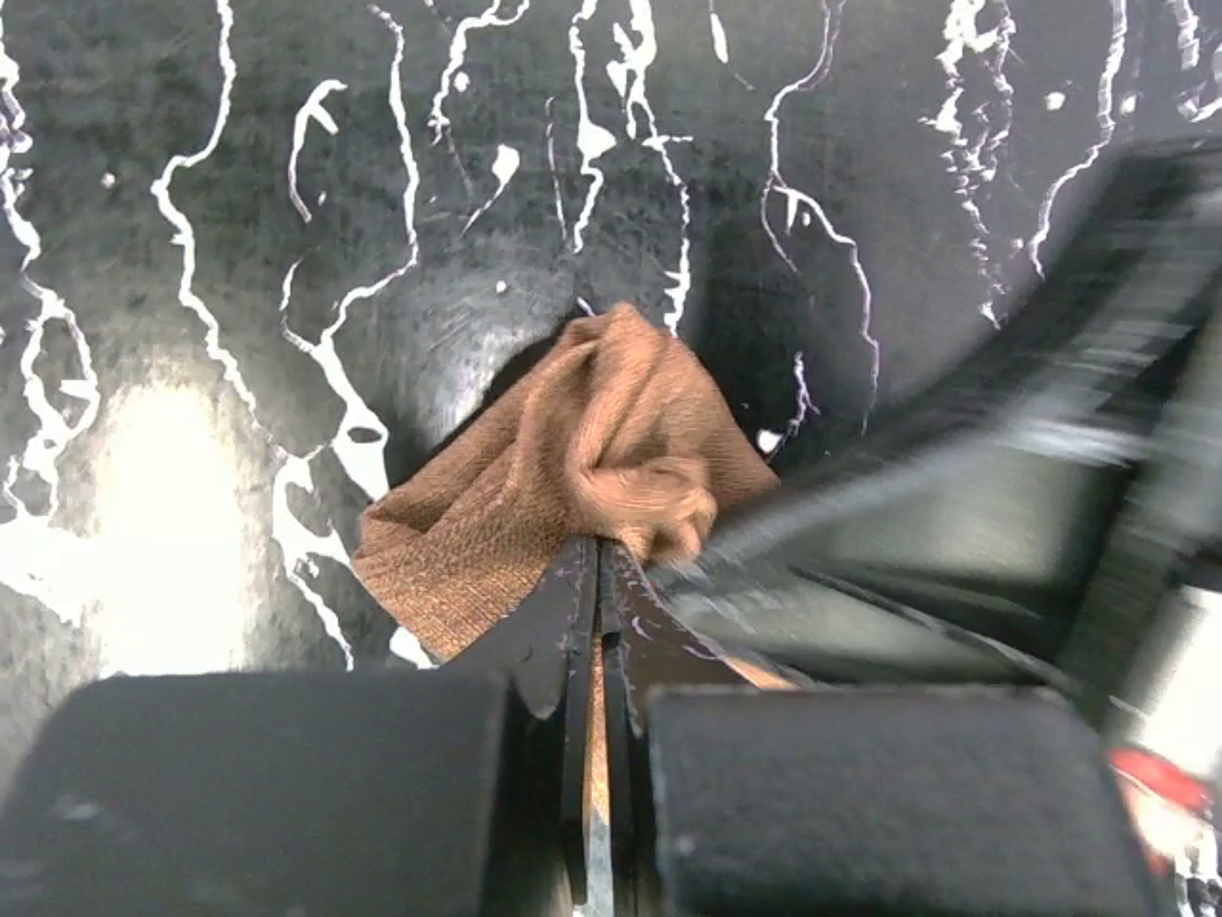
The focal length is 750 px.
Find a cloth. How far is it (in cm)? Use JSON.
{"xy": [617, 440], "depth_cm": 15.2}
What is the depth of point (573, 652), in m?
0.09
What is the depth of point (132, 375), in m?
0.14
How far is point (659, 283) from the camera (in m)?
0.18
